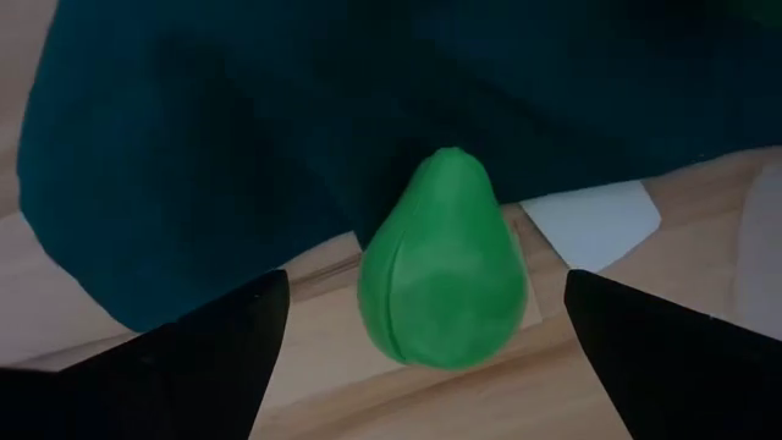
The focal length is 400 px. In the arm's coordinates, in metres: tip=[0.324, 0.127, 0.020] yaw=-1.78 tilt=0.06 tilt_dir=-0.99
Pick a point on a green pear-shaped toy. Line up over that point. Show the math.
Green pear-shaped toy: pixel (444, 276)
Where the gripper would land: (430, 292)
Error right in the picture: about 0.003 m
Error up in the picture: about 0.006 m
Picture right, in the arm's axes = (cos(yaw), sin(yaw)) = (cos(-1.78), sin(-1.78)) = (-0.208, -0.978)
Picture up, in the arm's axes = (-sin(yaw), cos(yaw)) = (0.978, -0.208)
Move = error right * picture right + error up * picture up = 0.003 * (-0.208, -0.978) + 0.006 * (0.978, -0.208) = (0.005, -0.004) m
New position = tip + move = (0.324, 0.127) + (0.005, -0.004) = (0.329, 0.123) m
Distance to move = sqrt(0.005^2 + (-0.004)^2) = 0.006 m
Already lined up (within 0.02 m)? 0.006 < 0.02, so yes
